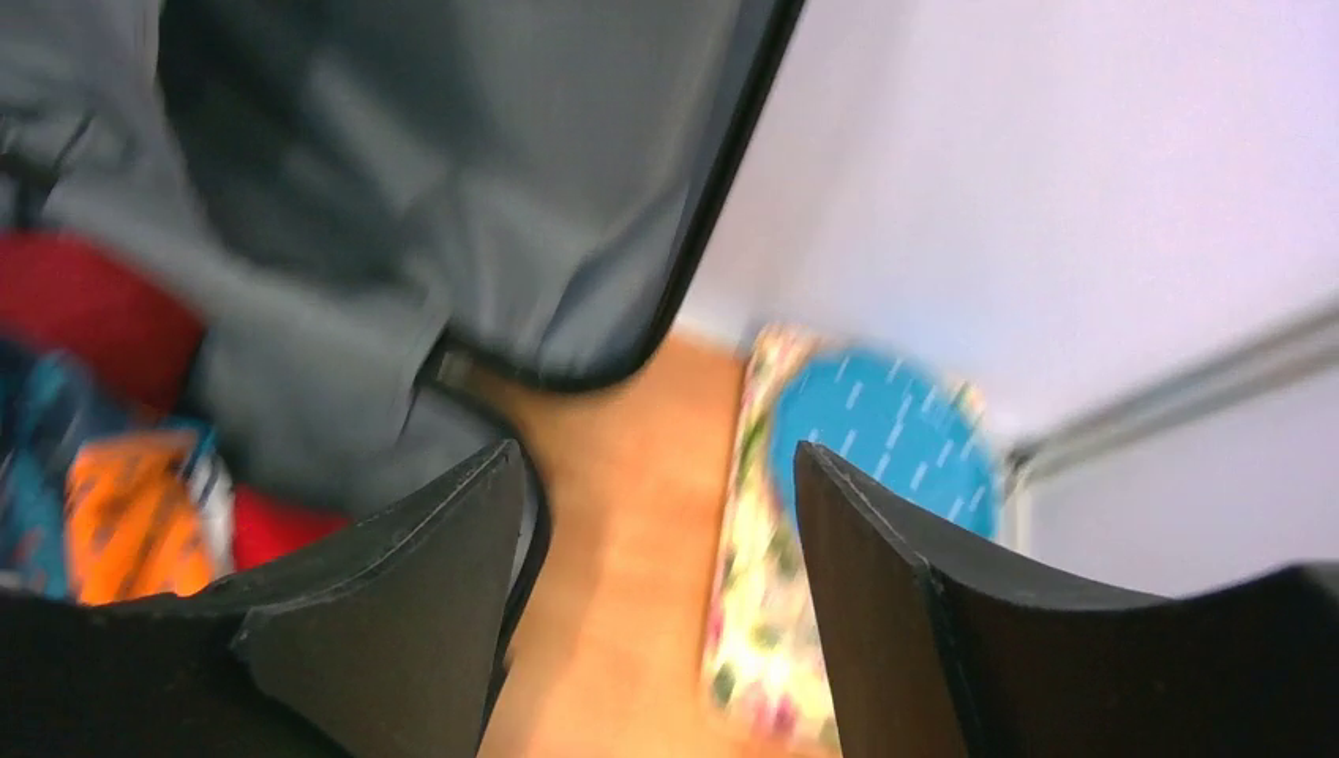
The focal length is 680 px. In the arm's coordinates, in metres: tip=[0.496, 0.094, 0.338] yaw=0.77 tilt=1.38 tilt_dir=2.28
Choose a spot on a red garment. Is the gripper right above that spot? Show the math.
Red garment: at (86, 308)
Where the gripper would land: (512, 638)
Gap right in the picture: about -0.238 m
Gap up in the picture: about 0.138 m
Picture right, in the arm's axes = (cos(yaw), sin(yaw)) = (cos(0.77), sin(0.77)) = (0.718, 0.696)
Picture up, in the arm's axes = (-sin(yaw), cos(yaw)) = (-0.696, 0.718)
Move = gap right * picture right + gap up * picture up = -0.238 * (0.718, 0.696) + 0.138 * (-0.696, 0.718) = (-0.267, -0.067) m
Goal = tip + move = (0.496, 0.094) + (-0.267, -0.067) = (0.229, 0.027) m
Distance to move = sqrt((-0.267)^2 + (-0.067)^2) = 0.275 m
Lined up (within 0.02 m)? 0.275 >= 0.02, so no
